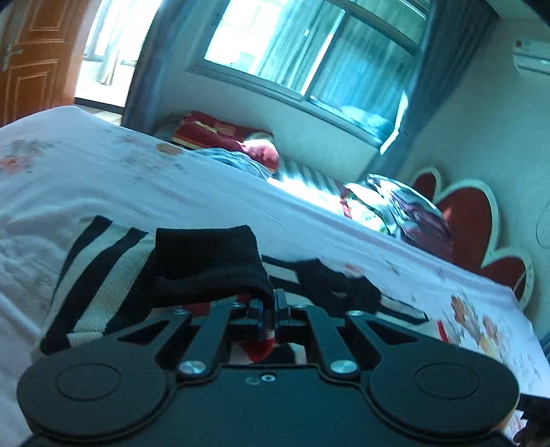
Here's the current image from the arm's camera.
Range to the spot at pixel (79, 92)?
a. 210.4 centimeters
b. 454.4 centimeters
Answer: a
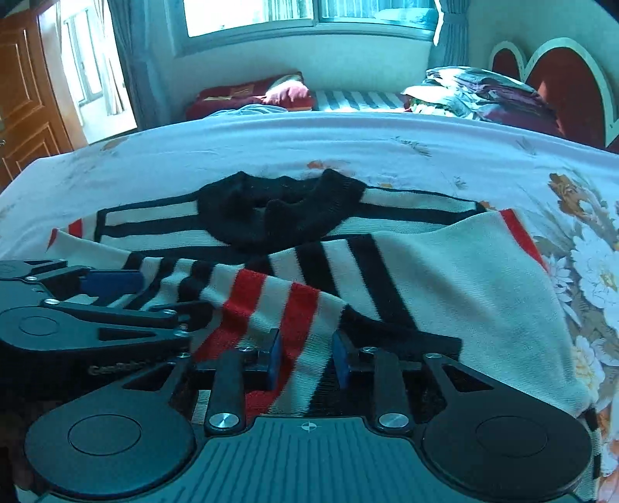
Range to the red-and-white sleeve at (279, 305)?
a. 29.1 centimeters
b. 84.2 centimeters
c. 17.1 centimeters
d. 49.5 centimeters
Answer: c
